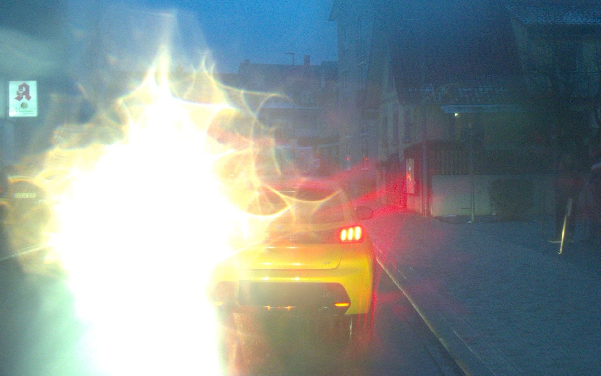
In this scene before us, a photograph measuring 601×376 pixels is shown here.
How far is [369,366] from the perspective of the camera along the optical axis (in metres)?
8.61

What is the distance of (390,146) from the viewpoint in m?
48.6

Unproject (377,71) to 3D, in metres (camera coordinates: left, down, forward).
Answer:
(-3.57, -5.04, 48.25)

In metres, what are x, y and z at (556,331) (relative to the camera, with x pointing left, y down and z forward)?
(-2.29, 1.30, 9.55)

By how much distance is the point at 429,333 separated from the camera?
9890 millimetres

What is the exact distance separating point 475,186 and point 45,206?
12.4 m

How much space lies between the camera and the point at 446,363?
8.42m

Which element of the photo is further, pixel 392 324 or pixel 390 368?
pixel 392 324

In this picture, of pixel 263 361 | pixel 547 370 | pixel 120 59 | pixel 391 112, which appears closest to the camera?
pixel 547 370

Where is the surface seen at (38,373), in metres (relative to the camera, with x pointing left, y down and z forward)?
(1.90, 1.38, 7.84)

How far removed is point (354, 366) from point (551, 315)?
2743mm

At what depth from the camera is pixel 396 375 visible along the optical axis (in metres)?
7.95

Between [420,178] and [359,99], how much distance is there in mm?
30311

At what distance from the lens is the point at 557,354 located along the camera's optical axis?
27.7ft

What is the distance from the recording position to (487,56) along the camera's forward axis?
43.7 meters

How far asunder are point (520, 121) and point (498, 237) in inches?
924

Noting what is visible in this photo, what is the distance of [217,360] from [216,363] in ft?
0.13

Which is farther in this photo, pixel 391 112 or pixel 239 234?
pixel 391 112

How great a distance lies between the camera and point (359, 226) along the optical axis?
29.6 feet

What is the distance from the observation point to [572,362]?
8.15 meters

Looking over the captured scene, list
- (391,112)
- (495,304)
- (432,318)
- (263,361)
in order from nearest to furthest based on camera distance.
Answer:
(263,361) → (432,318) → (495,304) → (391,112)

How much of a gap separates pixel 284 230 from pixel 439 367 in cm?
167
